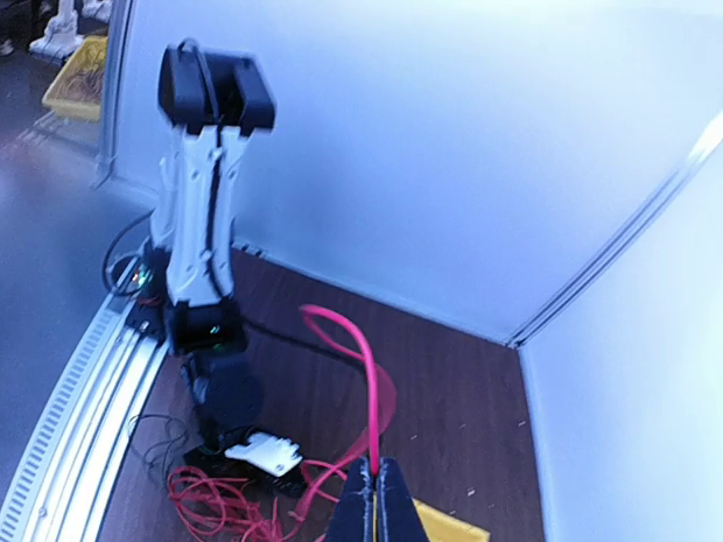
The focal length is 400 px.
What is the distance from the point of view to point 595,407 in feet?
2.078

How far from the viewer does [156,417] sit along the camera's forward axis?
46.1 centimetres

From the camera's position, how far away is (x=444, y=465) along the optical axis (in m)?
0.598

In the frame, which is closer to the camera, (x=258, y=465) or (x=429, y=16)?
(x=258, y=465)

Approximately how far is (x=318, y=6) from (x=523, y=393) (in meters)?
0.828

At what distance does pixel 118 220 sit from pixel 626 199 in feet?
3.167

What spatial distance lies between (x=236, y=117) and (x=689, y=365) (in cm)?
71.5

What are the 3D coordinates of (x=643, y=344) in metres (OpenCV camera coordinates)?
(0.508, 0.135, 0.582)

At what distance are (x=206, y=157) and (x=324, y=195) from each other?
16.33 inches

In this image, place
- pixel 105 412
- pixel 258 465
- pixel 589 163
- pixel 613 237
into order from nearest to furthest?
pixel 258 465
pixel 105 412
pixel 589 163
pixel 613 237

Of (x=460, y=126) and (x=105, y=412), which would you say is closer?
(x=105, y=412)

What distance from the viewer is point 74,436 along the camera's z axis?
0.385 m

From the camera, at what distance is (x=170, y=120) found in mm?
273

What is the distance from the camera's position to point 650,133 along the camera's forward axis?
0.544 meters

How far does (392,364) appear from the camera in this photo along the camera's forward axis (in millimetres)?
701

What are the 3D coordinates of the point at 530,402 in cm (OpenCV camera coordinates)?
(36.5, 28.7, 77.5)

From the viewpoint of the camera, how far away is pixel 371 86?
564 millimetres

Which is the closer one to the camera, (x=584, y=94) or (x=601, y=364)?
(x=584, y=94)

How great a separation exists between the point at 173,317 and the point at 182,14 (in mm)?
472

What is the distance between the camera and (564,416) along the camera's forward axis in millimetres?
697

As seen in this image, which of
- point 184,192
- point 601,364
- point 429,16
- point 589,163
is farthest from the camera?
point 601,364

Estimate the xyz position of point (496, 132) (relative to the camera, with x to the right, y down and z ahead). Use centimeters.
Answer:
(21.9, -22.6, 59.3)

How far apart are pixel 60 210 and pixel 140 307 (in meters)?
0.279
